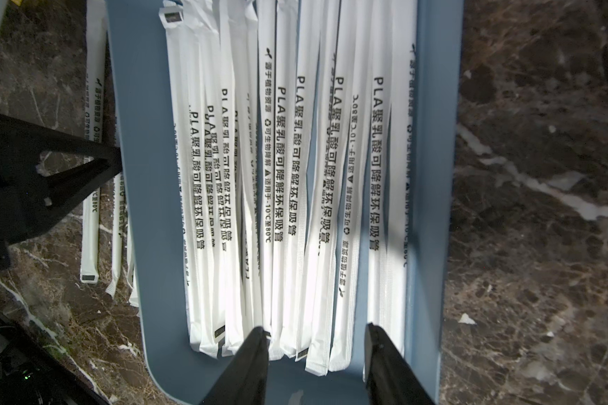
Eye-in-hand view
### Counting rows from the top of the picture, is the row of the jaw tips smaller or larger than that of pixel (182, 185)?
larger

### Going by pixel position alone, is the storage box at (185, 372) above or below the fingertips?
below

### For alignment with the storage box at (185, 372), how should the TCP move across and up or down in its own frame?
3.8 in left and 3.9 in down

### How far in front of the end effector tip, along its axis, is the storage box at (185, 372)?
about 1.6 in

